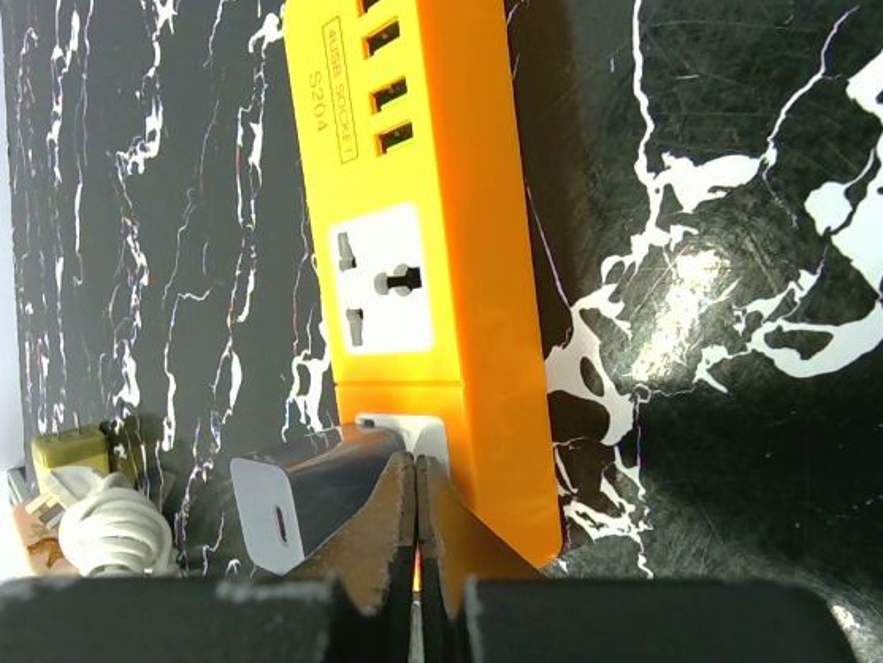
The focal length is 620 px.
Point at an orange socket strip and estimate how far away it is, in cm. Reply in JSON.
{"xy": [403, 92], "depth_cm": 14.0}
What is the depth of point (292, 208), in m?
0.224
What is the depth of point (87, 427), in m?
0.425
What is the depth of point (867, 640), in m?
0.118
